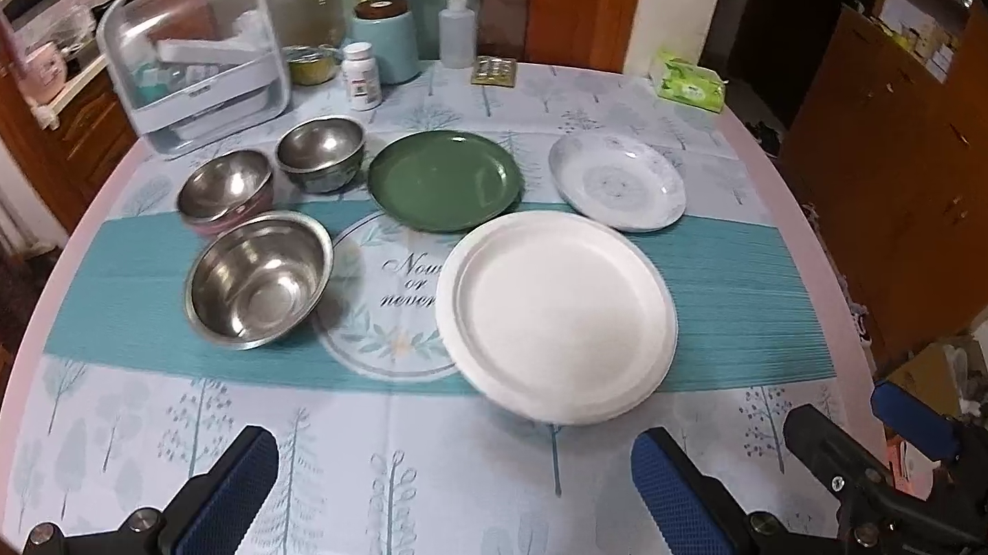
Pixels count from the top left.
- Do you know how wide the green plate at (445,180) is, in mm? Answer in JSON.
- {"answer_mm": 177}
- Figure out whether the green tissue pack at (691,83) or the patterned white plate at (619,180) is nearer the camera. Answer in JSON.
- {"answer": "patterned white plate"}
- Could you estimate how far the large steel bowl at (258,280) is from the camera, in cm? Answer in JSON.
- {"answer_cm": 39.8}
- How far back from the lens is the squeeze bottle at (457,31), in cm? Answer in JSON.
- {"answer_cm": 58.7}
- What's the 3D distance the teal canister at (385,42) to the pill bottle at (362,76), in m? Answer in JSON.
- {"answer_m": 0.081}
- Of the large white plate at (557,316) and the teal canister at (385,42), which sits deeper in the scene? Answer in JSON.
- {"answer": "teal canister"}
